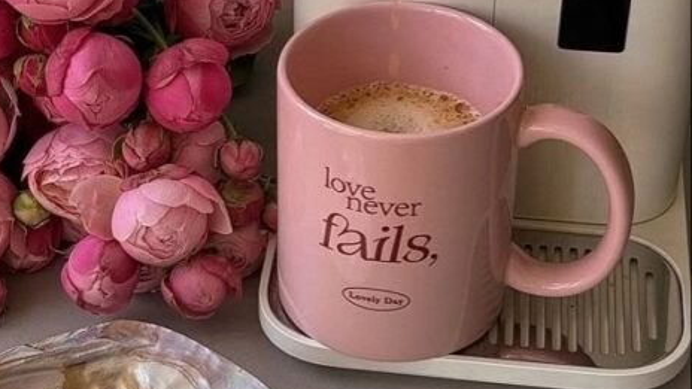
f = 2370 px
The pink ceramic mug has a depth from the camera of 78.3 cm.
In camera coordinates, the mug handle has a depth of 80.0 cm.
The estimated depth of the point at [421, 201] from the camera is 78.6 cm.
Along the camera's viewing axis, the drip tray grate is 85.5 cm out.
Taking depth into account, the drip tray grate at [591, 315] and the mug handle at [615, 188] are 7.3 cm apart.
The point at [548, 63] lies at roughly 84.7 cm from the camera.
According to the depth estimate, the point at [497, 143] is 79.0 cm from the camera.
